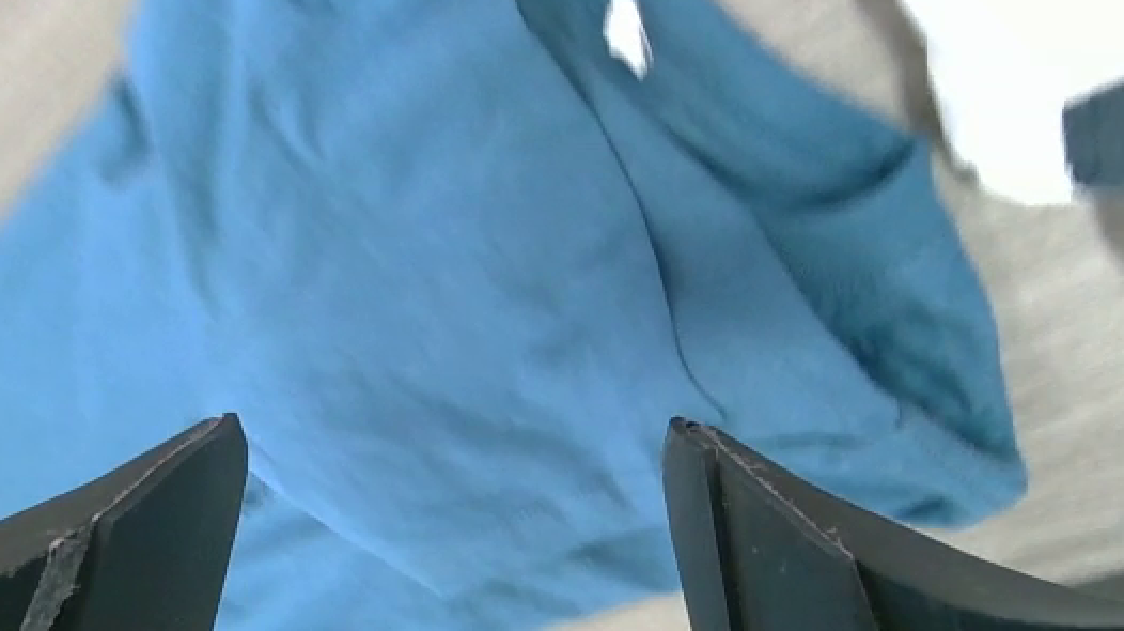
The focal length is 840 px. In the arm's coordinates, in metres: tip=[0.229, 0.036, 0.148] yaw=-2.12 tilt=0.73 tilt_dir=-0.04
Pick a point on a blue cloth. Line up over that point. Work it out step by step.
Blue cloth: at (368, 210)
Going straight down, the gripper lands at: (617, 310)
Error right in the image ≈ -0.085 m
Error up in the image ≈ 0.026 m
Image right, in the arm's axes = (cos(yaw), sin(yaw)) = (cos(-2.12), sin(-2.12)) = (-0.522, -0.853)
Image up, in the arm's axes = (-sin(yaw), cos(yaw)) = (0.853, -0.522)
Move = error right × image right + error up × image up = -0.085 × (-0.522, -0.853) + 0.026 × (0.853, -0.522) = (0.067, 0.059) m
New position = tip + move = (0.229, 0.036) + (0.067, 0.059) = (0.296, 0.095) m
Distance to move = √(0.067² + 0.059²) = 0.089 m
Lined up to begin with (within 0.02 m)? 0.089 ≥ 0.02, so no
